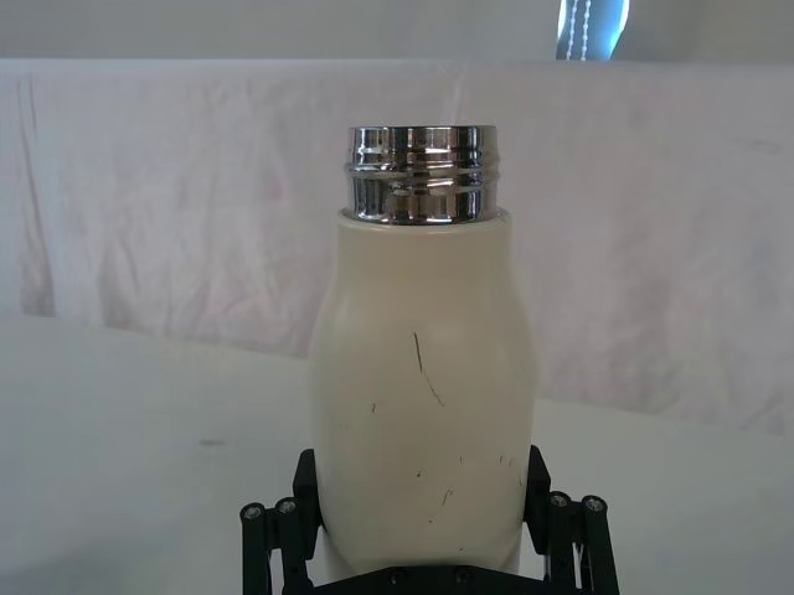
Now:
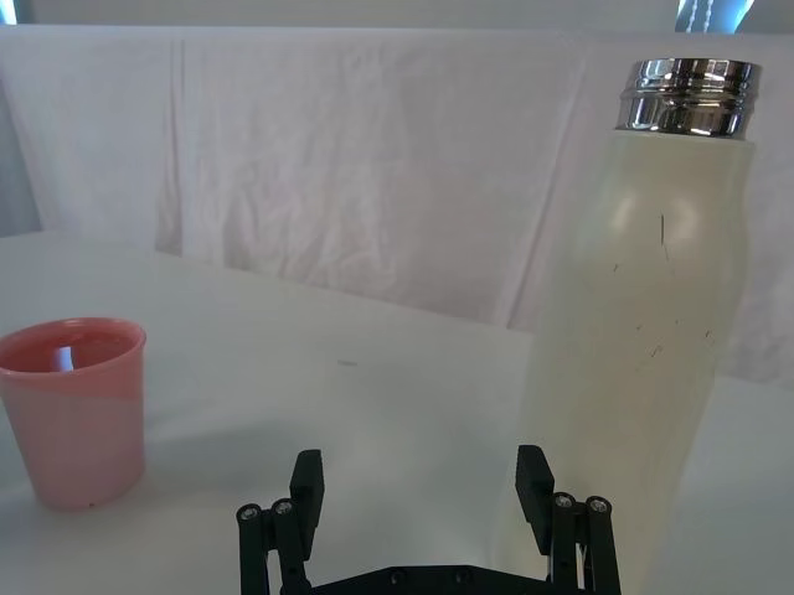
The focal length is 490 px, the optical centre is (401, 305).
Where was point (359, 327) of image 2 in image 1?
[237, 391]
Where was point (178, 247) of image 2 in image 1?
[49, 303]
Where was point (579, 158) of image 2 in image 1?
hidden
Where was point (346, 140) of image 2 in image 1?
[221, 180]
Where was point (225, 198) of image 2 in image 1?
[96, 248]
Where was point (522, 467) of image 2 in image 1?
on the gripper
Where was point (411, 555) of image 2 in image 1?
out of view
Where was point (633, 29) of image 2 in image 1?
[517, 53]
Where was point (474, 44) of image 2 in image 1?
[345, 75]
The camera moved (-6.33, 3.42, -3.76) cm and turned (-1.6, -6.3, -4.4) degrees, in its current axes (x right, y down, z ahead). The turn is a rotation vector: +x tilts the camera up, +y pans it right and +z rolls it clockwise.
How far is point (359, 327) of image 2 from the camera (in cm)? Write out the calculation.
Same point in image 1: (237, 391)
Lens distortion: small
With the camera's turn undone = (237, 391) rotated by (1.6, 6.3, 4.4) degrees = (290, 364)
Parallax in x = 290 - 359 = -69 px
Pixels from centre = 290 - 401 = -111 px
Depth = (focal length * move right - pixels from centre * move ahead) / parallax = (490 * (-6.33) - (-111) * (-3.76)) / (-69) = (-3101.7 - 417.36) / (-69) = -3519.06 / (-69) = 51.0 cm
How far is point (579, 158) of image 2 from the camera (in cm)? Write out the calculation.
Same point in image 1: hidden, so can't triangulate
Depth by eye ≈ 51.3 cm
